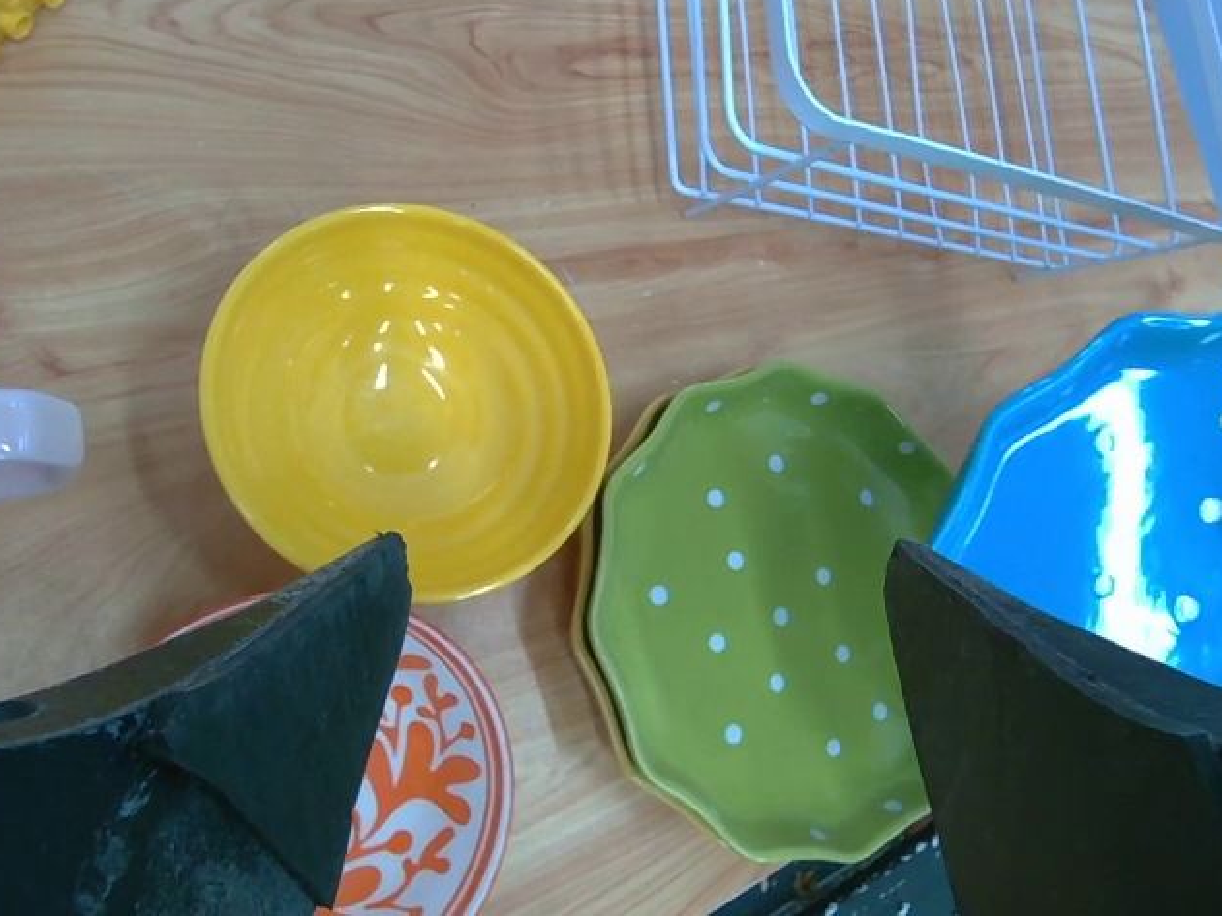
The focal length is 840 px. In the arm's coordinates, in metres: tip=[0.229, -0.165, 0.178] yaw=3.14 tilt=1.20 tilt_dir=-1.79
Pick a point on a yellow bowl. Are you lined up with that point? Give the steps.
Yellow bowl: at (399, 394)
Spot straight below the gripper: (458, 602)
Gap right in the picture ≈ -0.017 m
Gap up in the picture ≈ 0.071 m
Picture right, in the arm's axes = (cos(yaw), sin(yaw)) = (cos(3.14), sin(3.14)) = (-1.000, 0.002)
Picture up, in the arm's axes = (-sin(yaw), cos(yaw)) = (-0.002, -1.000)
Move = gap right * picture right + gap up * picture up = -0.017 * (-1.000, 0.002) + 0.071 * (-0.002, -1.000) = (0.017, -0.071) m
Goal = tip + move = (0.229, -0.165) + (0.017, -0.071) = (0.246, -0.236) m
Distance to move = sqrt(0.017^2 + (-0.071)^2) = 0.073 m
Lined up (within 0.02 m)? 0.073 >= 0.02, so no
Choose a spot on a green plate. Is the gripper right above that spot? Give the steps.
Green plate: at (758, 607)
Spot straight below the gripper: (458, 602)
Gap right in the picture ≈ 0.129 m
Gap up in the picture ≈ 0.006 m
Picture right, in the arm's axes = (cos(yaw), sin(yaw)) = (cos(3.14), sin(3.14)) = (-1.000, 0.002)
Picture up, in the arm's axes = (-sin(yaw), cos(yaw)) = (-0.002, -1.000)
Move = gap right * picture right + gap up * picture up = 0.129 * (-1.000, 0.002) + 0.006 * (-0.002, -1.000) = (-0.129, -0.006) m
Goal = tip + move = (0.229, -0.165) + (-0.129, -0.006) = (0.100, -0.171) m
Distance to move = sqrt((-0.129)^2 + (-0.006)^2) = 0.129 m
Lined up (within 0.02 m)? 0.129 >= 0.02, so no
